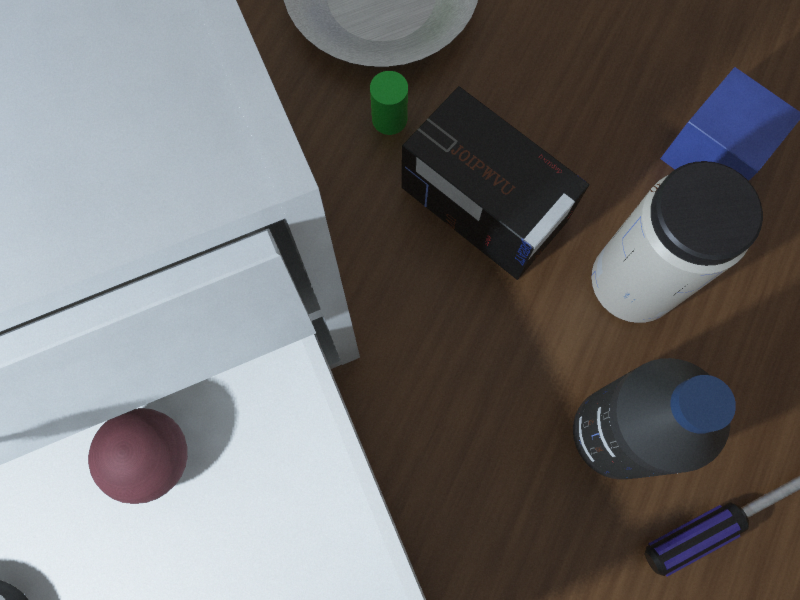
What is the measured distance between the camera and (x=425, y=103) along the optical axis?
2.060 ft

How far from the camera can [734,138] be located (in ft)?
1.81

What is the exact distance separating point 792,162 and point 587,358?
244 mm

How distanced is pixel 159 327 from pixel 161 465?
0.21m

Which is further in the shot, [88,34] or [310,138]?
[310,138]

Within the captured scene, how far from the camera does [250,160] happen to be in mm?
271

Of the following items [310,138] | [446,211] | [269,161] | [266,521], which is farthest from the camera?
[310,138]

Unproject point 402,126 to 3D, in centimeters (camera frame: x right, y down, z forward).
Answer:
(0.2, -14.3, 61.6)

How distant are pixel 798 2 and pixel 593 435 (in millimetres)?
445

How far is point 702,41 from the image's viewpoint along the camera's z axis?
64.5 centimetres

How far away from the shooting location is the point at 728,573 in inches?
20.82

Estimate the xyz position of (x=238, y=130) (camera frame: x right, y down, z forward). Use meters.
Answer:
(-0.059, -0.062, 0.274)

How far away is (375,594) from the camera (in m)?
0.51

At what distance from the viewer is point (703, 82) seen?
634mm

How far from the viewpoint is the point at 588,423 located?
0.51 metres

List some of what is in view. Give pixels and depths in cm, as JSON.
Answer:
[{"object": "block", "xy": [735, 127], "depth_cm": 55.4}, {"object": "ball", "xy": [138, 456], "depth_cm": 47.1}]

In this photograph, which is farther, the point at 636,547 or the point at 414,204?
the point at 414,204

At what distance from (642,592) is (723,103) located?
362mm
